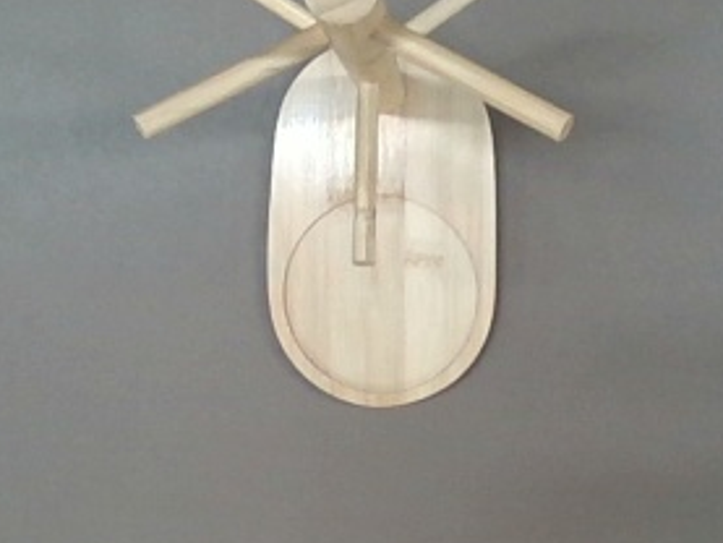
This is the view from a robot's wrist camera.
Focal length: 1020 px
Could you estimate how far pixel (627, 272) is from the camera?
61.3 cm
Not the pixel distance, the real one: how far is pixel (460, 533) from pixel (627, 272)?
19.4 cm
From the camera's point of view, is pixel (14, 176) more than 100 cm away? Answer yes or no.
No
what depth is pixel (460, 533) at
62.8 cm
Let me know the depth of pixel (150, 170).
63.0 cm
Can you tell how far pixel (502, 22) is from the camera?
61.1 cm
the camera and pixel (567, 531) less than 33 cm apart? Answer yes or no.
No
